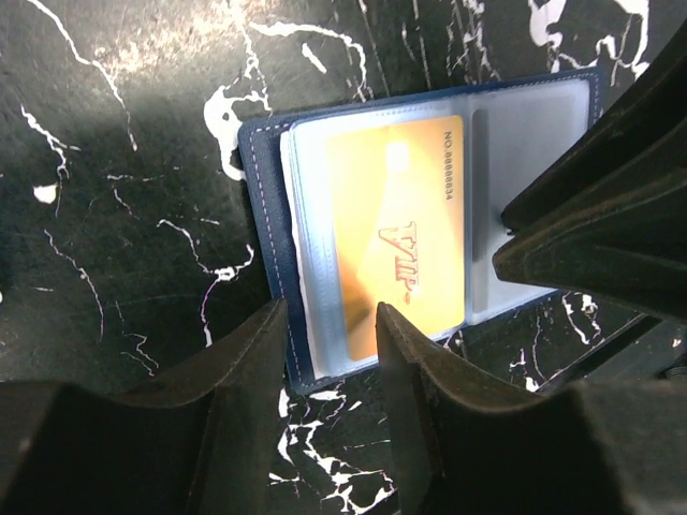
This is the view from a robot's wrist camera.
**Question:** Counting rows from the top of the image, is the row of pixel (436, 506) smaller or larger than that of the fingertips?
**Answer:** larger

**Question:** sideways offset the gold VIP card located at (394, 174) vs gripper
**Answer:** right 2.2 centimeters

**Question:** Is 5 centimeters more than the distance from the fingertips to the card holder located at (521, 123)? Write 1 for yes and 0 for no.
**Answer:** 0

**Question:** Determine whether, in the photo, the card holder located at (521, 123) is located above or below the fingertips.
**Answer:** above

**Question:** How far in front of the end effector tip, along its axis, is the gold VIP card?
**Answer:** around 3.5 centimeters

